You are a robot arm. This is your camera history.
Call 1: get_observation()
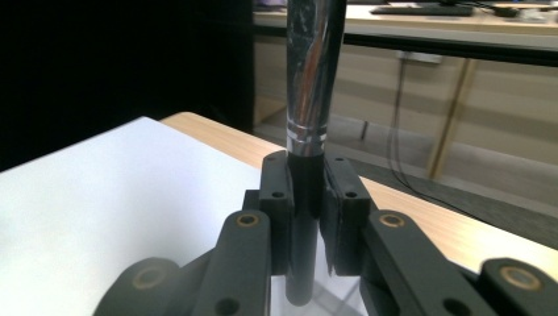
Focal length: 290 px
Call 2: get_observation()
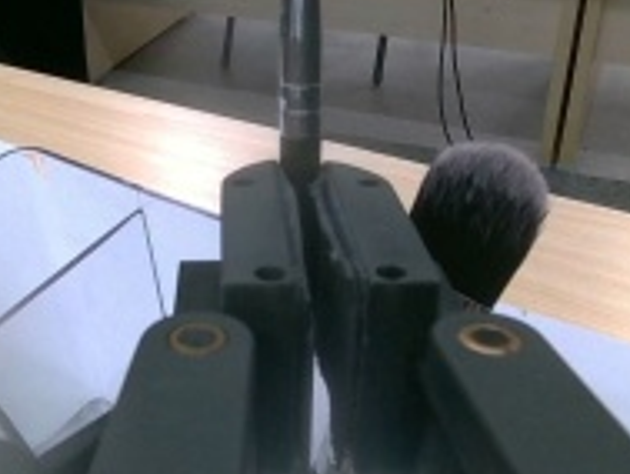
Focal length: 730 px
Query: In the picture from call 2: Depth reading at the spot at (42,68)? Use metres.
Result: Approx. 1.281 m.
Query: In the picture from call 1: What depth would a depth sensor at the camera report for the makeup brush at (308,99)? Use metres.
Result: Approx. 0.070 m.
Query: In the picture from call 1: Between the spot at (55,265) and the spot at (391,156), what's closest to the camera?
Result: The spot at (55,265).
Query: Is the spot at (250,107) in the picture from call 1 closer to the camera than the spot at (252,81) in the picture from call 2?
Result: Yes.
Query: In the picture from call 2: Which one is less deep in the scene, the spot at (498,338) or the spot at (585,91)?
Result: The spot at (498,338).
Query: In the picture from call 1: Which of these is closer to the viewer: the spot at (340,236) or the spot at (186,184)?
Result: The spot at (340,236).
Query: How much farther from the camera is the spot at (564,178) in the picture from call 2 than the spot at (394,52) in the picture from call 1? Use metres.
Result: 0.235 m.
